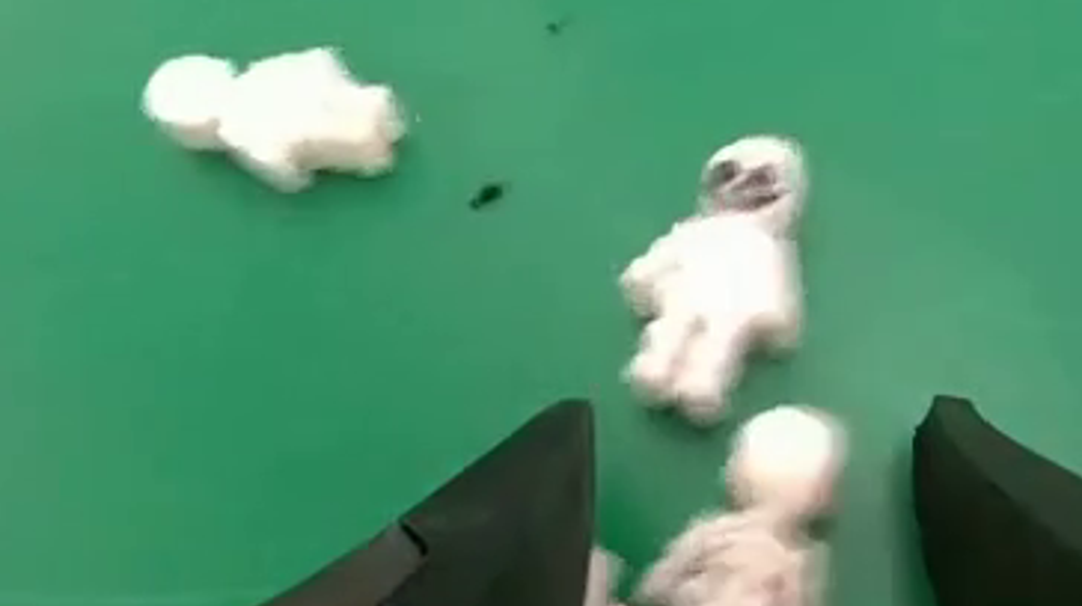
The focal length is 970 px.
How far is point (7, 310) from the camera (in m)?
0.136
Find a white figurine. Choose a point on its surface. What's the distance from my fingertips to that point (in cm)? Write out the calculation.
Where the fingertips would meet: at (750, 445), depth ≈ 10.9 cm
White figurine: at (708, 286), depth ≈ 11.4 cm
Forward = object depth - fingertip depth = 11.4 - 10.9 = 0.5 cm
Right of the fingertips ≈ -0.4 cm
Down from the fingertips ≈ -1.8 cm
Distance = √(forward² + right² + down²) = √(0.5² + (-0.4)² + (-1.8)²) = 1.9 cm
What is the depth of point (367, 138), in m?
0.135
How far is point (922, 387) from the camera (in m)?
0.115
